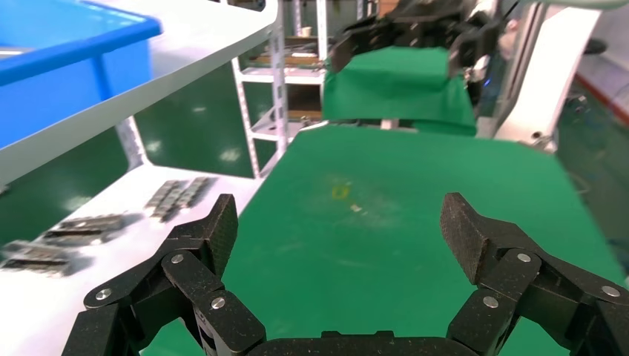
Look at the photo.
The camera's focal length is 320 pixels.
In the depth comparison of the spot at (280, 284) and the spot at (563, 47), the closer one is the spot at (280, 284).
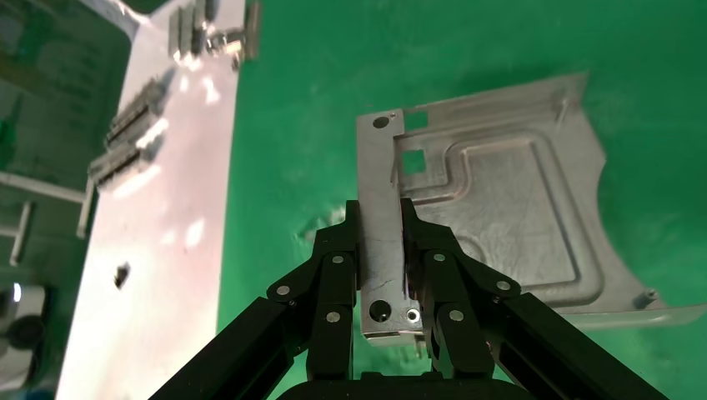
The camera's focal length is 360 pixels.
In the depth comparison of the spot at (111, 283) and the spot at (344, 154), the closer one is the spot at (344, 154).
